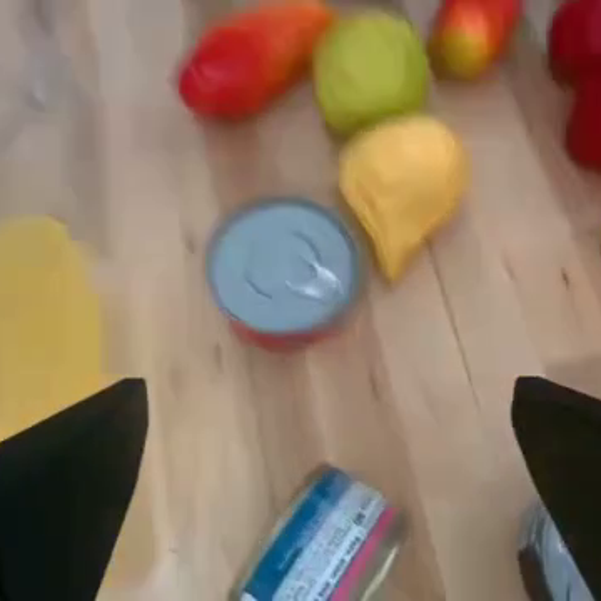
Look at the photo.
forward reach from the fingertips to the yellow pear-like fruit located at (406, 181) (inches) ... 8.2
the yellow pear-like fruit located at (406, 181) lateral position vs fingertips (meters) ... right 0.054
